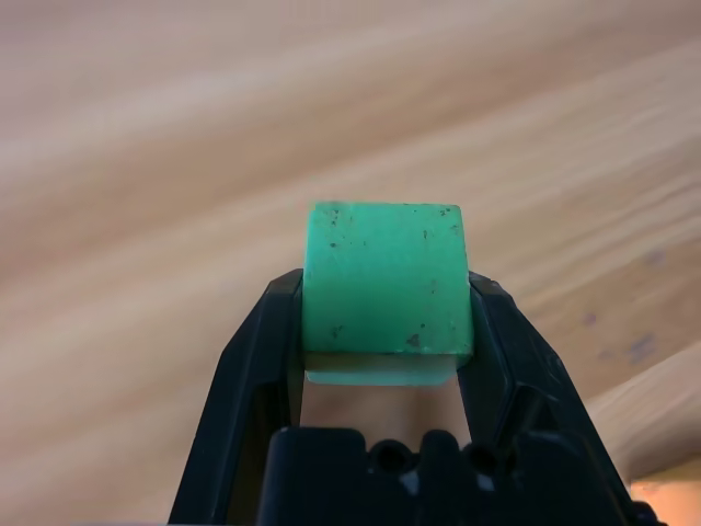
Of the spot at (256, 157) and the spot at (381, 356), the camera is closer to the spot at (381, 356).
Measured from the camera, the spot at (85, 407) is 0.152 meters away.
The 3D distance between the spot at (673, 400) and the spot at (381, 356) comes to 0.120 meters.
The camera is separated from the spot at (533, 56) by 0.240 meters.
